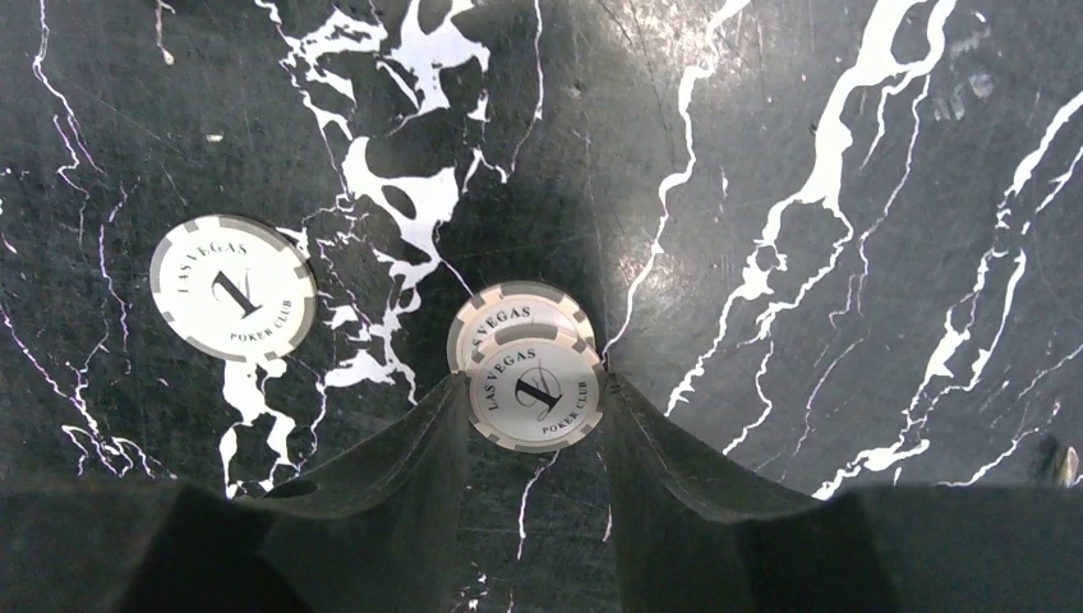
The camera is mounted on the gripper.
Question: Width of the white poker chip at [231, 275] greater than 8.9 centimeters?
Answer: No

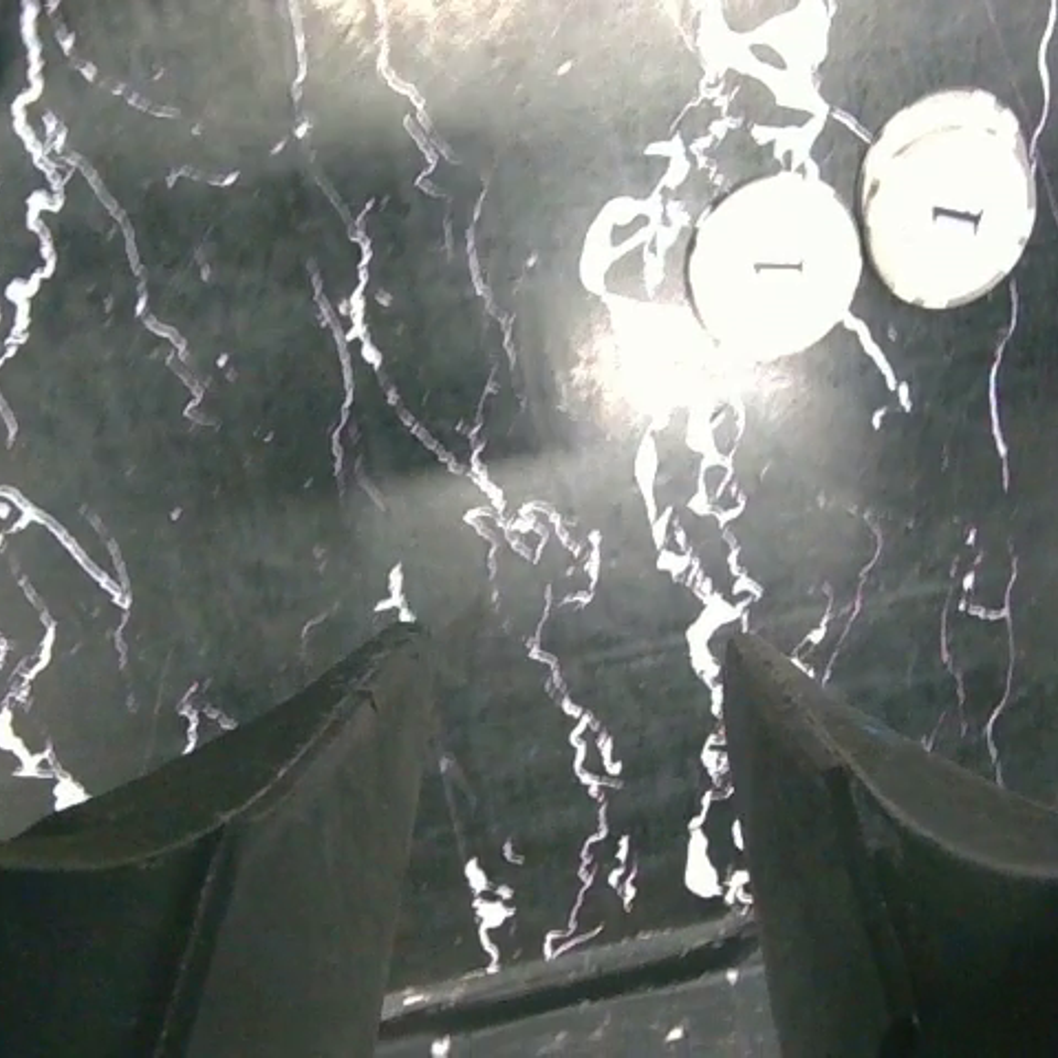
Question: Width of the white disc at [776, 258] greater than 1.6 centimeters?
Answer: Yes

